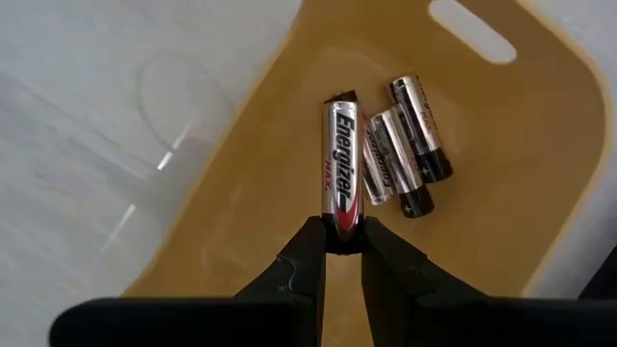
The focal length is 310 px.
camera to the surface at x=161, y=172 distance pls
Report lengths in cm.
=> 13.8 centimetres
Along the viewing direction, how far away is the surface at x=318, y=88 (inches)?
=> 5.5 inches
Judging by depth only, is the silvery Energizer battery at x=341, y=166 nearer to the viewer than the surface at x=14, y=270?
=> yes
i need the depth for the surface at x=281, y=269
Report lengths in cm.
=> 6.8 centimetres
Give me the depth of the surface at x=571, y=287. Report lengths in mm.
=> 168 millimetres
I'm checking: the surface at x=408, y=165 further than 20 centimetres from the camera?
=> no
